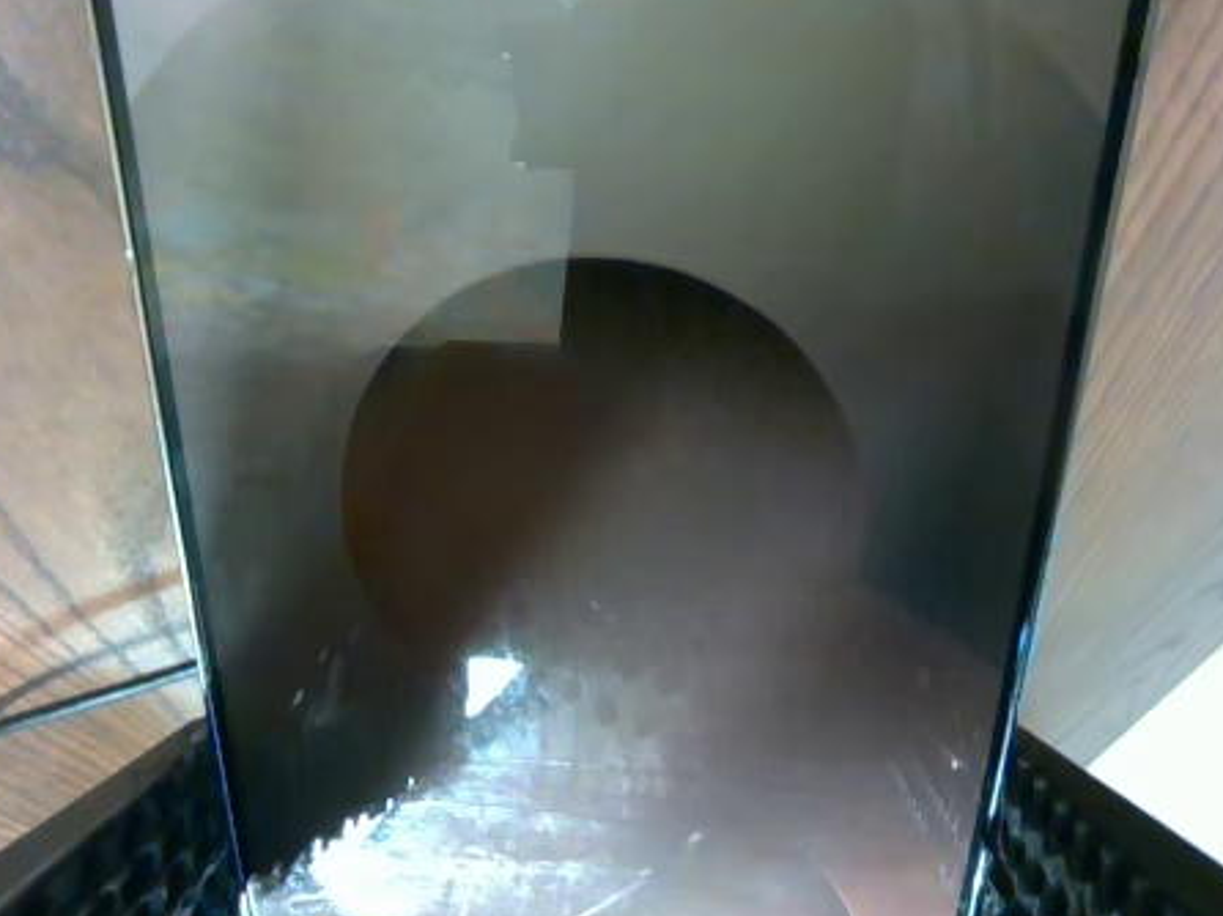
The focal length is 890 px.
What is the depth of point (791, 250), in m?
0.070
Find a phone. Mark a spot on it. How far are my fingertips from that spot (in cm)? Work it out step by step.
Where the fingertips would meet: pixel (620, 774), depth ≈ 9.5 cm
Phone: pixel (618, 237), depth ≈ 7.0 cm
Ahead = object depth − fingertip depth = 7.0 − 9.5 = -2.5 cm
Right of the fingertips ≈ 0.0 cm
Down from the fingertips ≈ -5.1 cm
Distance = √(ahead² + right² + down²) = √((-2.5)² + 0.0² + (-5.1)²) = 5.7 cm
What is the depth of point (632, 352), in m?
0.073
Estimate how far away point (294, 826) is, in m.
0.088
